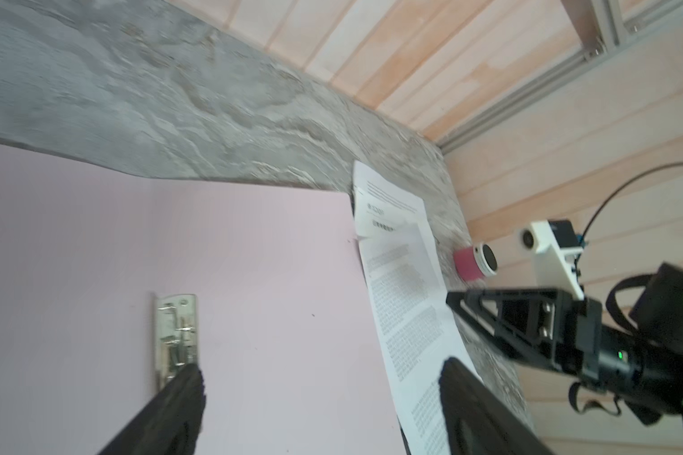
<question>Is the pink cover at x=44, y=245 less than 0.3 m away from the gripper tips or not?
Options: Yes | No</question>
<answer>Yes</answer>
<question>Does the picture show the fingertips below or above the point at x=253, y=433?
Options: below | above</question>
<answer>above</answer>
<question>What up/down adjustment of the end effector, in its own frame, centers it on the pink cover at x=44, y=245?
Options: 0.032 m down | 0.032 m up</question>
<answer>0.032 m down</answer>
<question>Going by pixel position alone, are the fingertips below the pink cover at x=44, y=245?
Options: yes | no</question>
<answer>yes</answer>
